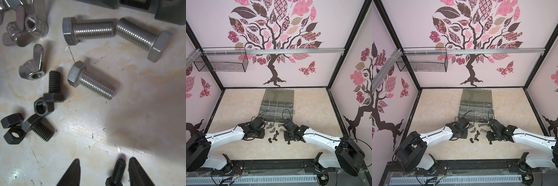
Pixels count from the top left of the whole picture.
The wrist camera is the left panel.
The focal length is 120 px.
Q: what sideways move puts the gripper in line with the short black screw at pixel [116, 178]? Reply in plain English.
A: Measured left/right from the fingertips, the short black screw at pixel [116, 178] sits 11 millimetres to the right.
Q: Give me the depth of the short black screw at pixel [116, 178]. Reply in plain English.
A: The estimated depth of the short black screw at pixel [116, 178] from the camera is 130 millimetres.
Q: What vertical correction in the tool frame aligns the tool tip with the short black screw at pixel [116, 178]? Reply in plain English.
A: In the wrist camera image, the vertical offset of the short black screw at pixel [116, 178] from the gripper's pointing line is 44 millimetres down.
